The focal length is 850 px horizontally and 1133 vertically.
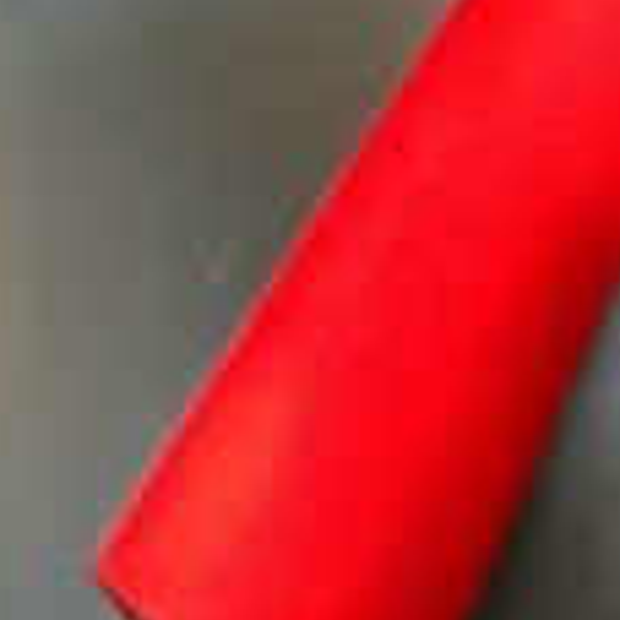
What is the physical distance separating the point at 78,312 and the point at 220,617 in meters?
0.092

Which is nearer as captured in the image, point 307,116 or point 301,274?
point 301,274

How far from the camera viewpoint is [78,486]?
0.568 feet

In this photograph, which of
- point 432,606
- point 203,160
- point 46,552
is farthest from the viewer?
point 203,160

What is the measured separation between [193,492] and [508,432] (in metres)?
0.046

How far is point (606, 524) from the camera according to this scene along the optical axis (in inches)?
6.15

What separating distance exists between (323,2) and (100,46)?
0.185ft

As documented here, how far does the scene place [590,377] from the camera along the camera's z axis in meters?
0.168

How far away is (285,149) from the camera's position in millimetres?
200

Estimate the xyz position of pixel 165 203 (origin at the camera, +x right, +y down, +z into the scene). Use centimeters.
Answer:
(-3.2, -1.8, 19.8)

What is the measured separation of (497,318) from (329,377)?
0.026 meters

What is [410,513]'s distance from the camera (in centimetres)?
11.7

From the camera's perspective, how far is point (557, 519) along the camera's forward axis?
158 mm

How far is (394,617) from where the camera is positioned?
115mm

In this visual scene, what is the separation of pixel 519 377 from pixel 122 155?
0.113 meters

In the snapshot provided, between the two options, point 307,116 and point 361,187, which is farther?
point 307,116

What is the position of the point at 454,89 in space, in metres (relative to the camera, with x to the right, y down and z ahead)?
(0.024, -0.028, 0.140)

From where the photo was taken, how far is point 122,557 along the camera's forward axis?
0.120m

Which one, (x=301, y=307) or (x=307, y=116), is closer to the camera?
(x=301, y=307)

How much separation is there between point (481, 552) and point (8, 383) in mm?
106

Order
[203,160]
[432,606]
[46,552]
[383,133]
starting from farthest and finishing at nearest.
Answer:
[203,160], [46,552], [383,133], [432,606]

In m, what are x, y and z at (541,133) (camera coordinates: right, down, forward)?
(0.038, -0.022, 0.135)

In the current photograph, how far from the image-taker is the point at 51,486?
0.174 m
